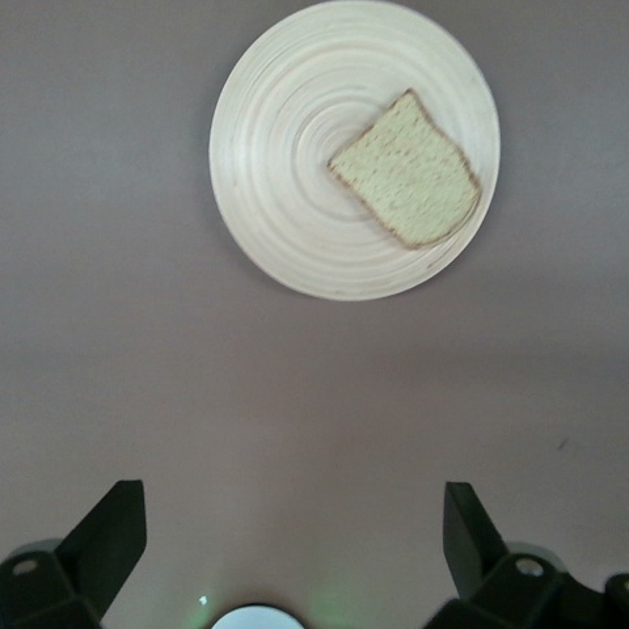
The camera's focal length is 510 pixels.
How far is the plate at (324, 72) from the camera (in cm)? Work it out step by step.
True span ≈ 30.6 cm
Edge pixels: (210, 150), (498, 150)
Span in pixels = 498 - 210 = 288 px
Depth = focal length × true span / span in pixels = 510 × 30.6 / 288 = 54.2 cm
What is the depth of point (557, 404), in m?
0.625
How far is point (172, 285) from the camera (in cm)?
59.9
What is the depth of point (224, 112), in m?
0.535
